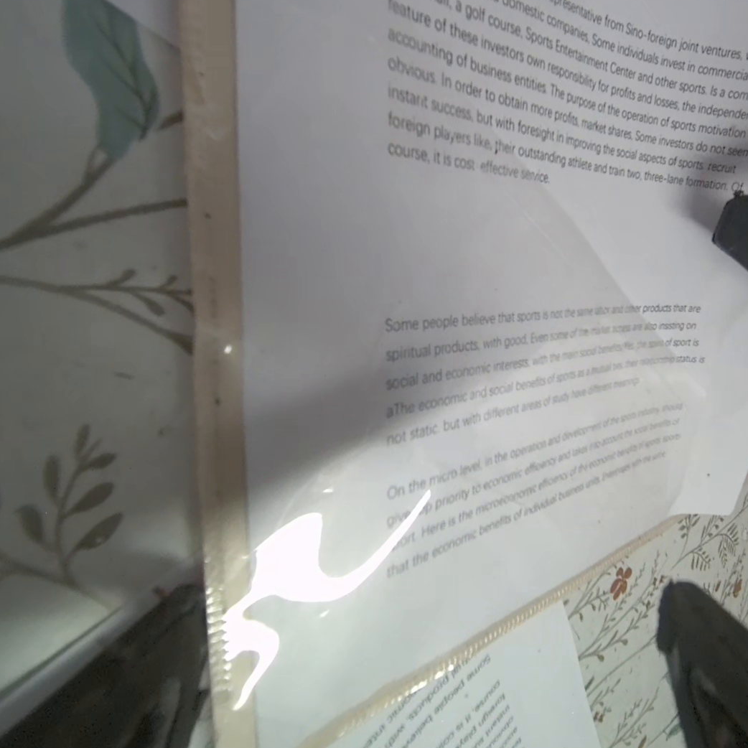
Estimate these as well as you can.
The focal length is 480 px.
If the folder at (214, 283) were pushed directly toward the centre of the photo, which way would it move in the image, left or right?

right

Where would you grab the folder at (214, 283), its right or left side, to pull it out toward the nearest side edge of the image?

left

